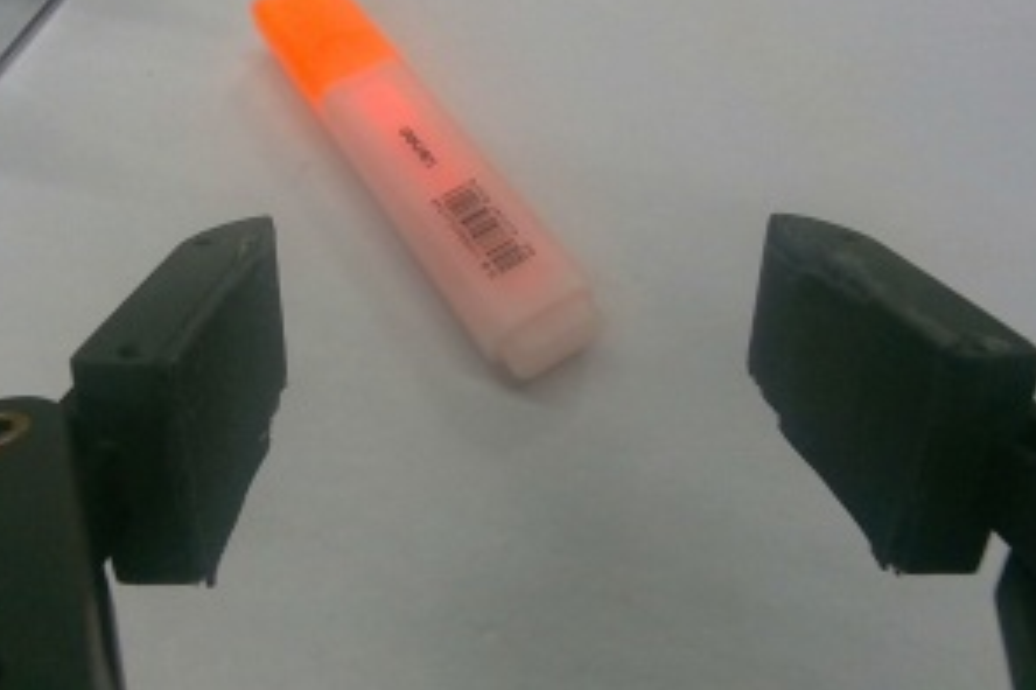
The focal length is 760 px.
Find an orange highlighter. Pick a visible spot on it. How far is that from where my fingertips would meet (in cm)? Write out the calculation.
Where the fingertips would meet: pixel (524, 317), depth: about 11.2 cm
Orange highlighter: pixel (425, 176), depth: about 16.0 cm
Ahead = object depth - fingertip depth = 16.0 - 11.2 = 4.8 cm
Right of the fingertips: about -1.7 cm
Down from the fingertips: about -2.7 cm
Straight-line distance = sqrt(ahead^2 + right^2 + down^2) = sqrt(4.8^2 + (-1.7)^2 + (-2.7)^2) = 5.8 cm
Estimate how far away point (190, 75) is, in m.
0.201
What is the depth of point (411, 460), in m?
0.142
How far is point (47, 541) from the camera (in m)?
0.055
